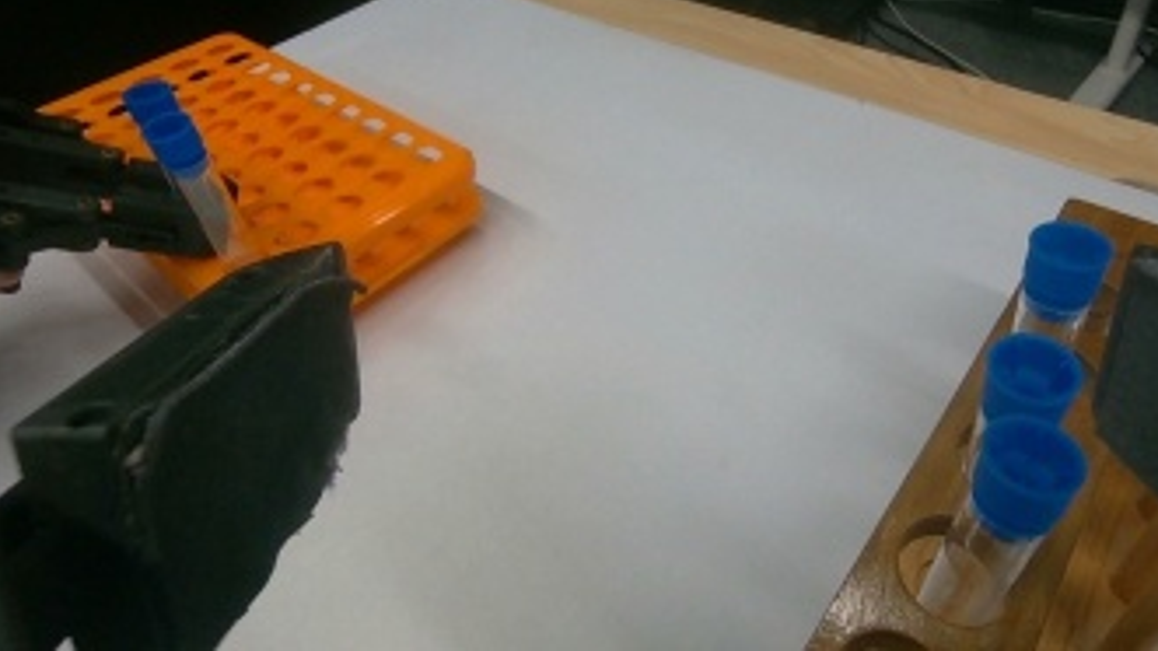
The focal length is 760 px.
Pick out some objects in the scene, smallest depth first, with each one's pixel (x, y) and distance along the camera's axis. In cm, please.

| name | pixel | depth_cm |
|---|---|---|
| blue-capped test tube | [1026, 474] | 12.6 |
| blue-capped test tube | [1040, 376] | 14.3 |
| blue-capped test tube | [1068, 264] | 16.1 |

